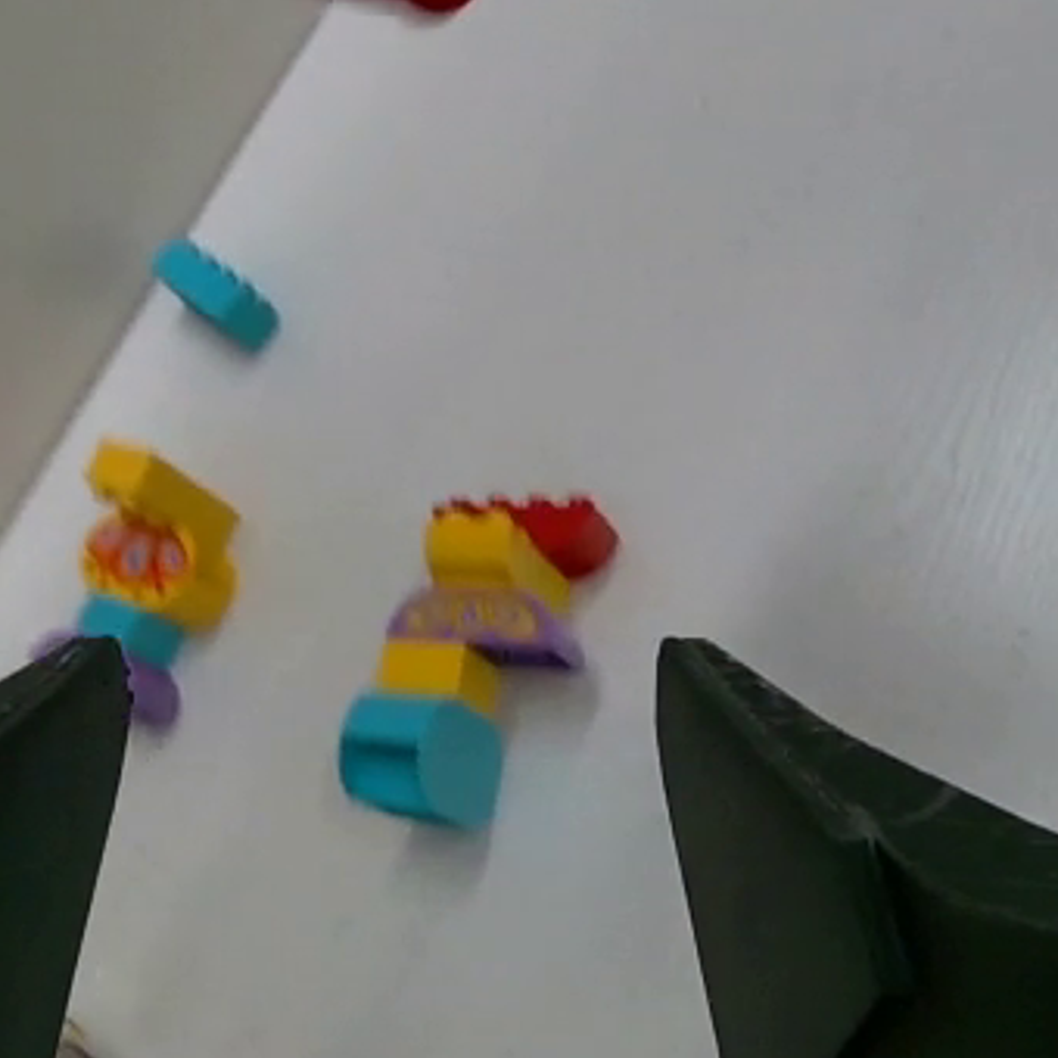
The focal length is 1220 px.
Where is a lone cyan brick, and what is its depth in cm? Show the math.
Position in the image: (219, 290)
Edge pixels: (164, 250), (272, 339)
Size in pixels = √((272 − 164)² + (339 − 250)²) = 140 px
Actual size ≈ 6.7 cm
Depth = focal length × actual size / size in pixels = 1220 × 6.7 / 140 = 58.4 cm
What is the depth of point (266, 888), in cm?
46.5
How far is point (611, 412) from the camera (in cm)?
47.7
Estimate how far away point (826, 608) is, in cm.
41.2
